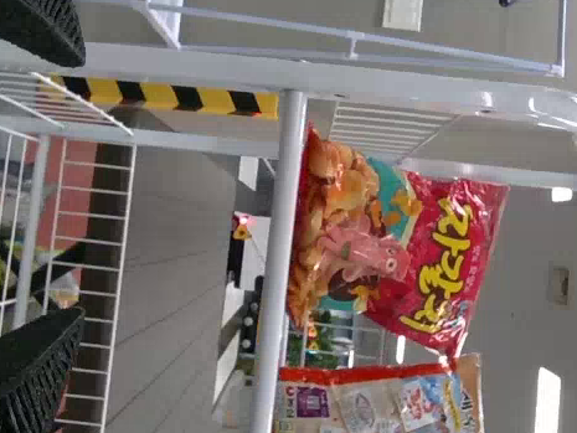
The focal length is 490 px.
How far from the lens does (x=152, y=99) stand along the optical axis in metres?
1.529

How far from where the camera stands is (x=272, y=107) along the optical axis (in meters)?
1.530

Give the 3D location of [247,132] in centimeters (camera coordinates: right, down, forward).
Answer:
(-14.6, -30.2, 172.5)

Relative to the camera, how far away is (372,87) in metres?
0.239

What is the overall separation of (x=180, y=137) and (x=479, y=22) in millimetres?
1311

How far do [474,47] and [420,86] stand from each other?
1412 mm

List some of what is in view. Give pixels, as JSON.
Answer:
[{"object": "strip light", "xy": [546, 431]}]

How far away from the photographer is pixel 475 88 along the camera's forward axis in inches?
9.31

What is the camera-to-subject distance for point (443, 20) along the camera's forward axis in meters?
1.483

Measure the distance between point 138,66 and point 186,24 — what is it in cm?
139.8

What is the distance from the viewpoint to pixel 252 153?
48.7 centimetres

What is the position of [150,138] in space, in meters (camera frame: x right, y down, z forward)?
(-0.142, -0.081, 0.496)

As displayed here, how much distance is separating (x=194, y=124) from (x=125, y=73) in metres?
1.491

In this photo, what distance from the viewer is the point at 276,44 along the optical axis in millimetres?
1490

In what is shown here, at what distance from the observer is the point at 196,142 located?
1.625ft

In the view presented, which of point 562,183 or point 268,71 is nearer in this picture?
point 268,71

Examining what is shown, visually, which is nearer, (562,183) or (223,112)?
(562,183)
